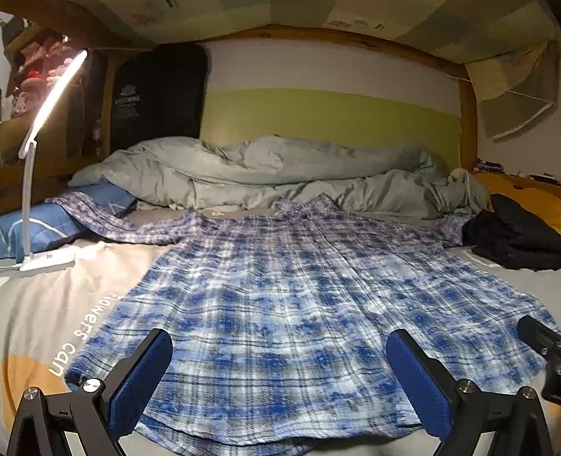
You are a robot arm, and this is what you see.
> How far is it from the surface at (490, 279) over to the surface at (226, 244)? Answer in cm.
~53.7 cm
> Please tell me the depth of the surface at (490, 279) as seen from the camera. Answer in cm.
~35.0 cm
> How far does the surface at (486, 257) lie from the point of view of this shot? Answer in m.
~0.478 m
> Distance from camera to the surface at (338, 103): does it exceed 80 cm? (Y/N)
Y
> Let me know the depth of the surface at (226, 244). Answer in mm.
~541 mm
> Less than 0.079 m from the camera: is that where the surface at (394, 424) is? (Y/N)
N
